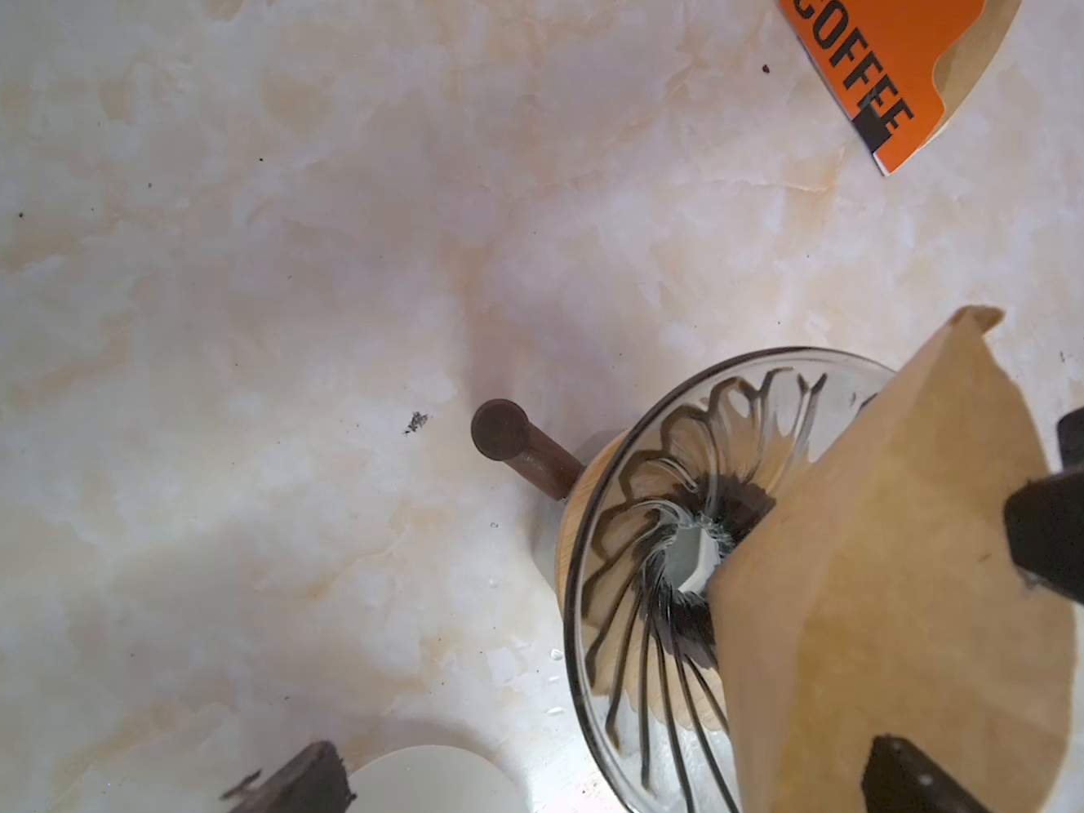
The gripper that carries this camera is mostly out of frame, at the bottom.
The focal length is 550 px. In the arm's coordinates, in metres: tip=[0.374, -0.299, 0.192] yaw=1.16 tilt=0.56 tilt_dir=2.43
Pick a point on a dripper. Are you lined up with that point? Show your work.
Dripper: pixel (637, 474)
Where the gripper would land: (582, 743)
Error right in the image ≈ 0.014 m
Error up in the image ≈ 0.051 m
Image right, in the arm's axes = (cos(yaw), sin(yaw)) = (cos(1.16), sin(1.16)) = (0.399, 0.917)
Image up, in the arm's axes = (-sin(yaw), cos(yaw)) = (-0.917, 0.399)
Move = error right × image right + error up × image up = 0.014 × (0.399, 0.917) + 0.051 × (-0.917, 0.399) = (-0.041, 0.033) m
Target = tip + move = (0.374, -0.299) + (-0.041, 0.033) = (0.333, -0.266) m
Length of the move = √((-0.041)² + 0.033²) = 0.053 m
Lined up (within 0.02 m)? 0.053 ≥ 0.02, so no
